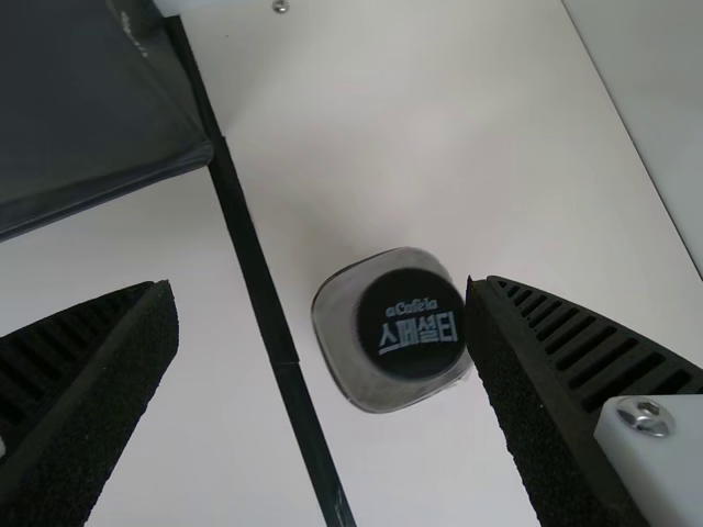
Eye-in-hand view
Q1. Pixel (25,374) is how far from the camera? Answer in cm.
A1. Pixel (25,374) sits about 7.5 cm away.

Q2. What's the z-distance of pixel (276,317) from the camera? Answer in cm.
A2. It's 30.6 cm away.

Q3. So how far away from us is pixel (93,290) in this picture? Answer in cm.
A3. That's 30.5 cm.

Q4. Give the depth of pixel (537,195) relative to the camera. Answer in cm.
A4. It's roughly 33.0 cm from the lens.

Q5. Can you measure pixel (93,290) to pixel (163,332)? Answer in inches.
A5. Around 9.4 in.

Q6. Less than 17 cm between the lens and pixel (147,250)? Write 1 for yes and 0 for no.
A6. 0

